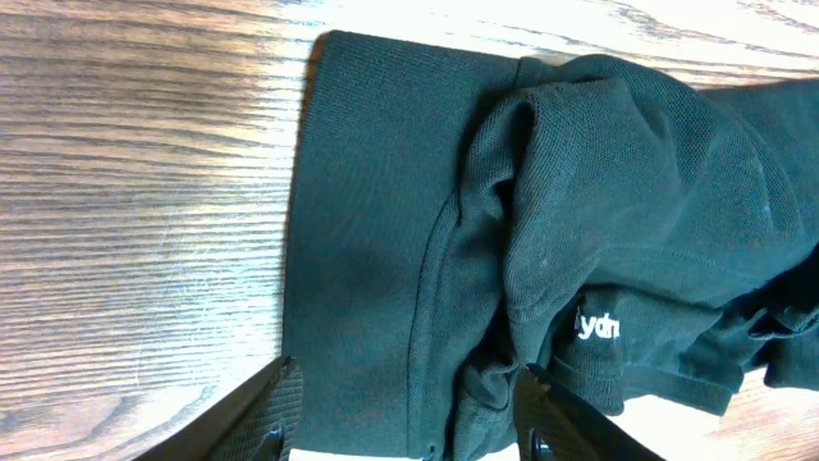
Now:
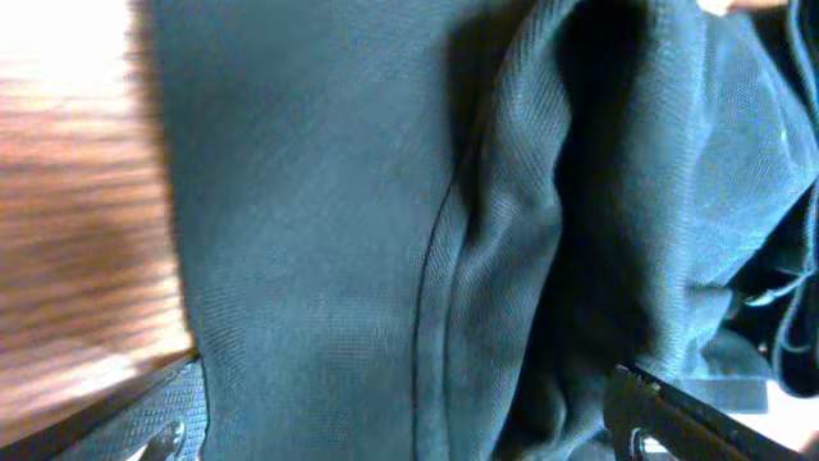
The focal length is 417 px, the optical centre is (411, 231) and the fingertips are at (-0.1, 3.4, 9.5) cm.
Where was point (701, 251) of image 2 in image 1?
[692, 277]
